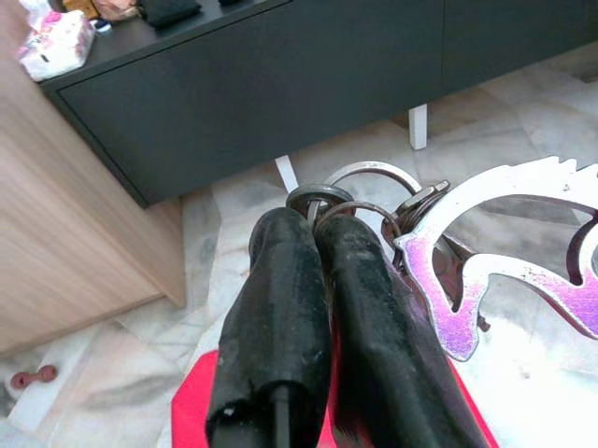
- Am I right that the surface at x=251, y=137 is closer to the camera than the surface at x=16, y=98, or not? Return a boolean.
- False
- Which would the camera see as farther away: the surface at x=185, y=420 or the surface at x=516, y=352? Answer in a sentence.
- The surface at x=516, y=352 sits farther back.
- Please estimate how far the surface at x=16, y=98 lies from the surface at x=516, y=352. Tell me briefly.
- ~39.8 inches
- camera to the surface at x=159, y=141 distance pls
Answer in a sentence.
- I'd say 32.3 inches.
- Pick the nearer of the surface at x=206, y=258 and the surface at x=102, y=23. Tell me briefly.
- the surface at x=102, y=23
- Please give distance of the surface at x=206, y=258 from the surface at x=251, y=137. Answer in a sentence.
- I'd say 15.3 inches.
